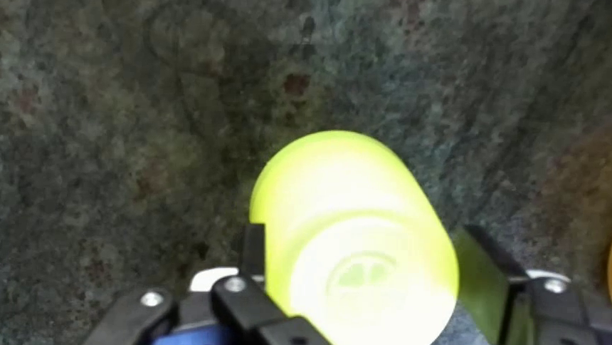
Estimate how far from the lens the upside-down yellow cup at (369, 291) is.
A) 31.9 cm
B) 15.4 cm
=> B) 15.4 cm
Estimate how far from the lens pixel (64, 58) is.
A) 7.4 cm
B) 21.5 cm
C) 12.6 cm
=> B) 21.5 cm
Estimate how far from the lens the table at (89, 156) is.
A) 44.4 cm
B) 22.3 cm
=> B) 22.3 cm
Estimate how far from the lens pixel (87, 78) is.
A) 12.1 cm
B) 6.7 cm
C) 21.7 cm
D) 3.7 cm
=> C) 21.7 cm
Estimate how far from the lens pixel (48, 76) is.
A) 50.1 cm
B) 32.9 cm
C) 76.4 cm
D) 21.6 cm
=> D) 21.6 cm
